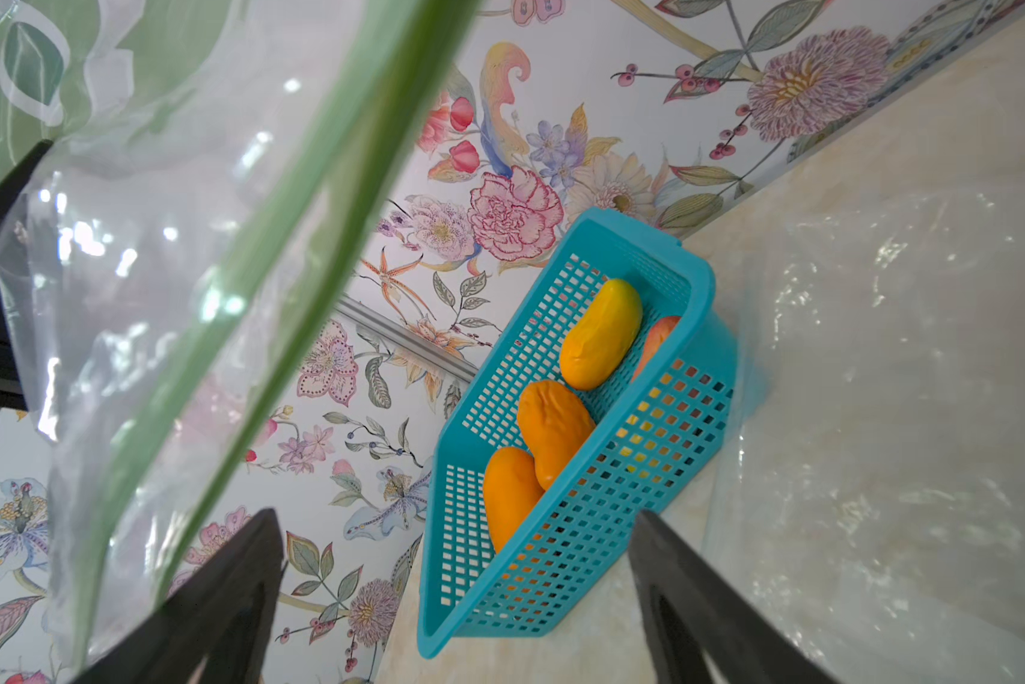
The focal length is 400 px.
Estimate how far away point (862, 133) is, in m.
0.297
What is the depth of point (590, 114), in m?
0.402
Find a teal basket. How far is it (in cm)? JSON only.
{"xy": [509, 592], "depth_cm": 30.8}
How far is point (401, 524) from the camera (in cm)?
77.4
